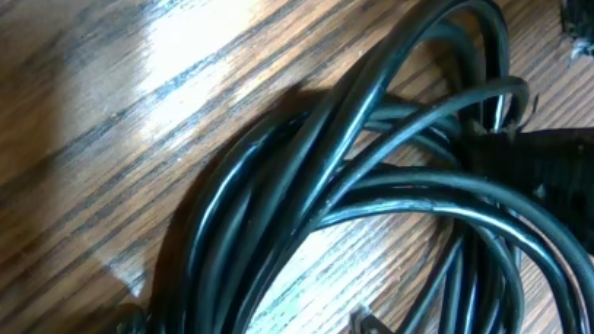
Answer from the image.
pixel (584, 168) distance from viewpoint: 0.09 m
distance pixel (191, 333) to pixel (47, 279): 0.03 m
distance camera to pixel (203, 129): 0.09 m
distance from camera to pixel (67, 107): 0.07 m
Distance (pixel (584, 168), pixel (50, 269)): 0.10 m
